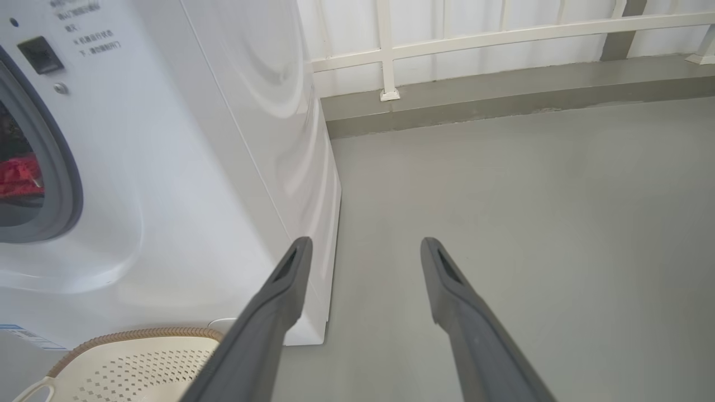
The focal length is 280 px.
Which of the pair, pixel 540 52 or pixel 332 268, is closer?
pixel 332 268

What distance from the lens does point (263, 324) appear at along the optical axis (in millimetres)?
66

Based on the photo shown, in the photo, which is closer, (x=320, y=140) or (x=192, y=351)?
(x=192, y=351)

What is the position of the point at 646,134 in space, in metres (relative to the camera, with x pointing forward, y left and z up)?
(0.704, -0.782, 0.180)

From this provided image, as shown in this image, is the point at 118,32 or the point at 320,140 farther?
the point at 320,140

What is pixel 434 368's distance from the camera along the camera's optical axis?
0.401 metres

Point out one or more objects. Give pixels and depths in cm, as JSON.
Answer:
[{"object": "white railing", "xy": [503, 33], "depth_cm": 89.8}]

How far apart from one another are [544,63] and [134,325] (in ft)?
4.698

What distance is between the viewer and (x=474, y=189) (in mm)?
673

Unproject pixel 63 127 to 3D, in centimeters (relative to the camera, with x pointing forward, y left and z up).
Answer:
(21.3, 24.0, 6.1)

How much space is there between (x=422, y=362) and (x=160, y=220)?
395 millimetres

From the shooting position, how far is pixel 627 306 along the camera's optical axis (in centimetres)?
41.1

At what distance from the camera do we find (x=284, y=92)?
0.358 meters

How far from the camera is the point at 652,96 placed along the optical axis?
2.711ft

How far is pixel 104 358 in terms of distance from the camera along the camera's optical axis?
15.33 inches

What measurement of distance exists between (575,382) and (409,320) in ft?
0.772

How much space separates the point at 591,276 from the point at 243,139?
22.86 inches

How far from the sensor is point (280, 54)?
35.9cm
